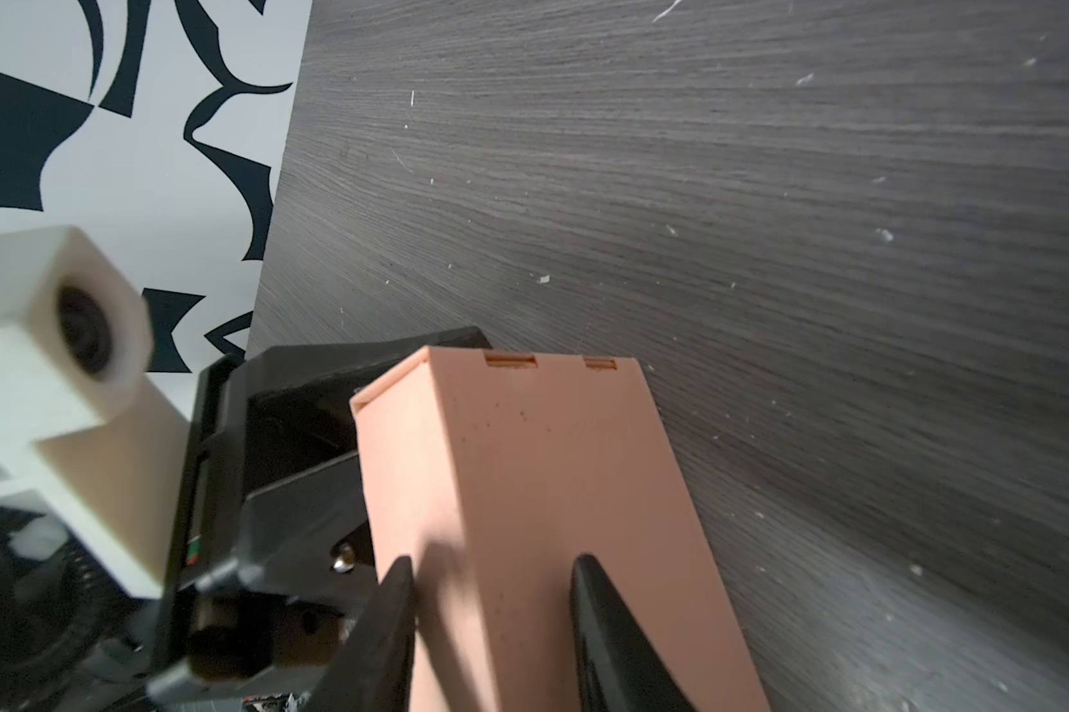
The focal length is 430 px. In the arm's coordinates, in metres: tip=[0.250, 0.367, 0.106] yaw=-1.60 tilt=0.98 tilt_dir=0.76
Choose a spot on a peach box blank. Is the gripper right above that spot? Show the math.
Peach box blank: at (522, 469)
Where the gripper would land: (492, 577)
Offset right in the picture ≈ 0.001 m
Offset up in the picture ≈ 0.020 m
Picture right, in the arm's axes = (cos(yaw), sin(yaw)) = (cos(-1.60), sin(-1.60)) = (-0.029, -1.000)
Picture up, in the arm's axes = (-sin(yaw), cos(yaw)) = (1.000, -0.029)
Move = offset right · picture right + offset up · picture up = 0.001 · (-0.029, -1.000) + 0.020 · (1.000, -0.029) = (0.020, -0.002) m
Goal = tip + move = (0.250, 0.367) + (0.020, -0.002) = (0.270, 0.365) m
Length of the move = √(0.020² + (-0.002)²) = 0.02010 m
Lined up (within 0.02 m)? 0.02010 ≥ 0.02, so no
